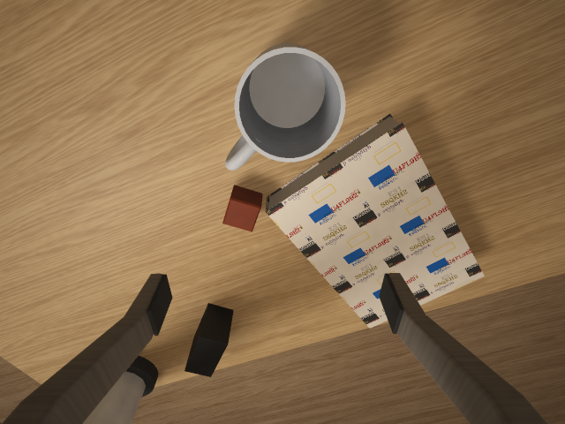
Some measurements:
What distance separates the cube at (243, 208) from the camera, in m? 0.29 m
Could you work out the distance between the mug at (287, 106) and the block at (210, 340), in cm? 27 cm
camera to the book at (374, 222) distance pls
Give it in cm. 30 cm
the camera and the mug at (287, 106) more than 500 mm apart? no
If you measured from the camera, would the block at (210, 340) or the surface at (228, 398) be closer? the block at (210, 340)
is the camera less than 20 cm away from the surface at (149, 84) no
